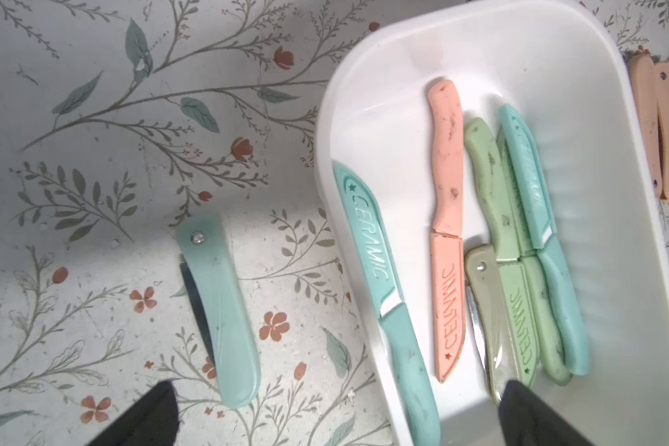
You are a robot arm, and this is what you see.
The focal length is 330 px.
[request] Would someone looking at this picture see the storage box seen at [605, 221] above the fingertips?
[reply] Yep.
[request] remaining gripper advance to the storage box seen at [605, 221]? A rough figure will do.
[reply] For the fingertips to be even with the storage box seen at [605, 221], the arm must advance 10 centimetres.
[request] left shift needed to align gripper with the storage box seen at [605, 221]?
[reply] nope
